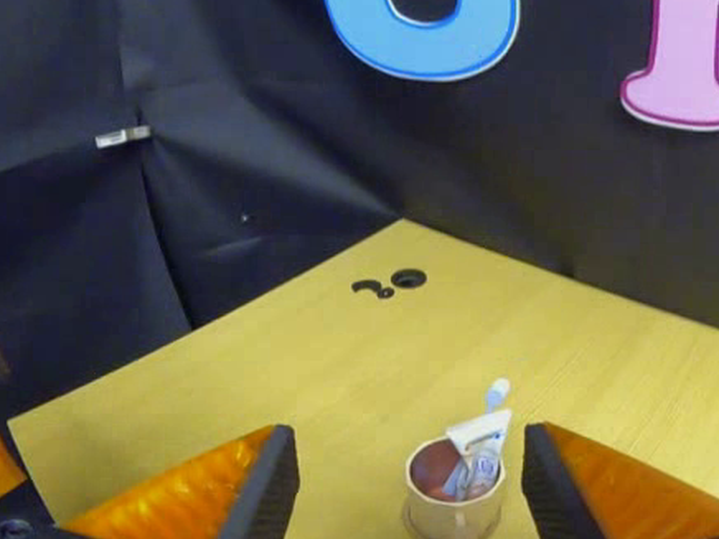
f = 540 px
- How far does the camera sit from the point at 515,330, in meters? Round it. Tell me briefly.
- It's roughly 0.64 m from the lens.
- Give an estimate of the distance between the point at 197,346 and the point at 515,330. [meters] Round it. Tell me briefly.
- About 0.43 m, straight-line.
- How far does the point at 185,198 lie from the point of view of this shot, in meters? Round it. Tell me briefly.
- About 1.02 m from the camera.
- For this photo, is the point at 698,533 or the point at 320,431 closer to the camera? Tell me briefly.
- the point at 698,533
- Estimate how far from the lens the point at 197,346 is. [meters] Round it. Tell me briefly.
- 0.72 m from the camera.
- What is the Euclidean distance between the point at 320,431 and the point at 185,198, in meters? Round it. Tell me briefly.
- 0.65 m
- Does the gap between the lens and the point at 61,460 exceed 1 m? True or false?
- false
